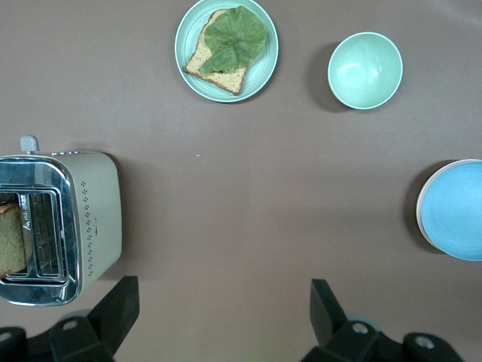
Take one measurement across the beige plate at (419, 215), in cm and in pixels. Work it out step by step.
Physical size ≈ 18.9 cm
Edges: (448, 164), (448, 255)
Apparent size = 255 - 164 = 91 px
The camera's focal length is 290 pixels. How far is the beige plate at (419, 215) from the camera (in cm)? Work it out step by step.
Distance from the camera = focal length * physical size / apparent size = 290 * 18.9 / 91 = 60.2 cm
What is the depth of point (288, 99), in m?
0.590
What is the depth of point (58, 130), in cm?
61.1
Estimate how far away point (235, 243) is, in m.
0.638
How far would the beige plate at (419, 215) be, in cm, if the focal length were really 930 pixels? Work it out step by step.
Distance from the camera = focal length * physical size / apparent size = 930 * 18.9 / 91 = 193.2 cm
